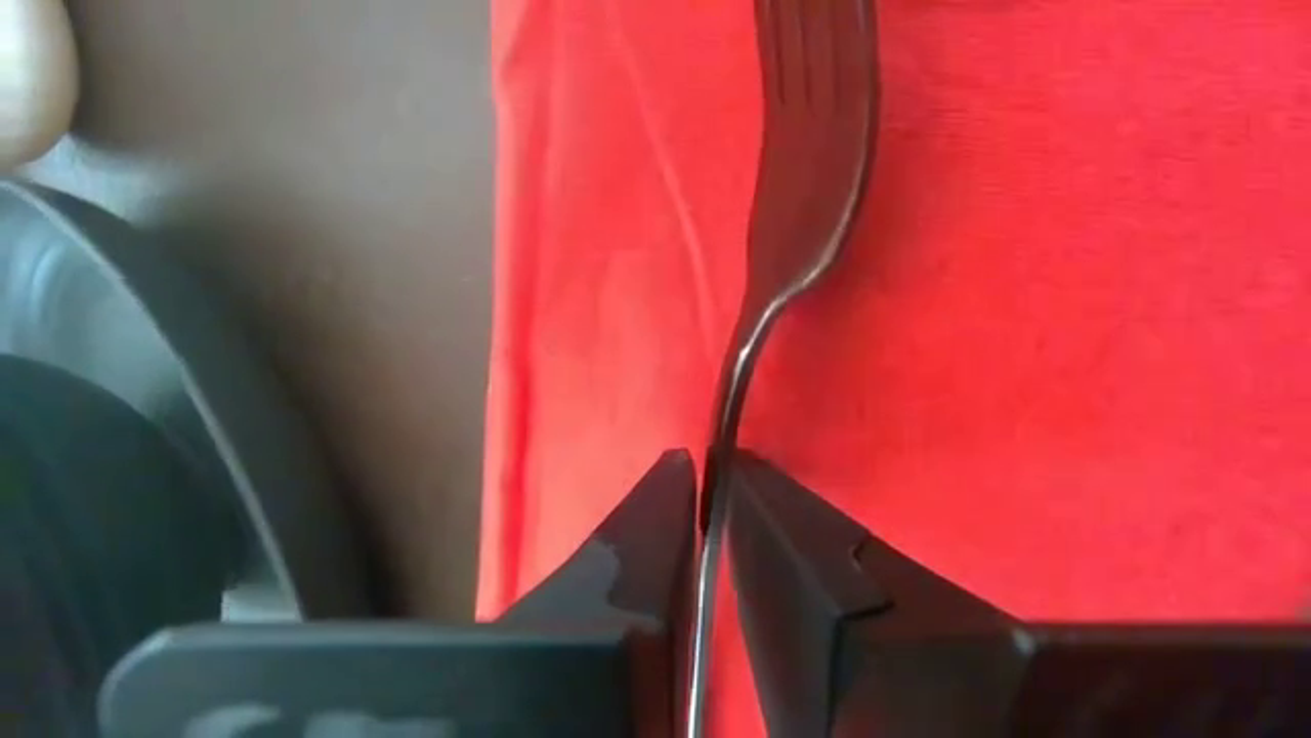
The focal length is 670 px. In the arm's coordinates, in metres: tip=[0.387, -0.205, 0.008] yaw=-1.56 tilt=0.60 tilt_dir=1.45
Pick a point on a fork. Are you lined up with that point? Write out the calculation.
Fork: at (816, 33)
Spot straight below the gripper: (747, 462)
Gap right in the picture ≈ 0.009 m
Gap up in the picture ≈ 0.067 m
Picture right, in the arm's axes = (cos(yaw), sin(yaw)) = (cos(-1.56), sin(-1.56)) = (0.011, -1.000)
Picture up, in the arm's axes = (-sin(yaw), cos(yaw)) = (1.000, 0.011)
Move = gap right × picture right + gap up × picture up = 0.009 × (0.011, -1.000) + 0.067 × (1.000, 0.011) = (0.067, -0.008) m
Target = tip + move = (0.387, -0.205) + (0.067, -0.008) = (0.454, -0.213) m
Length of the move = √(0.067² + (-0.008)²) = 0.067 m
Lined up (within 0.02 m)? 0.067 ≥ 0.02, so no
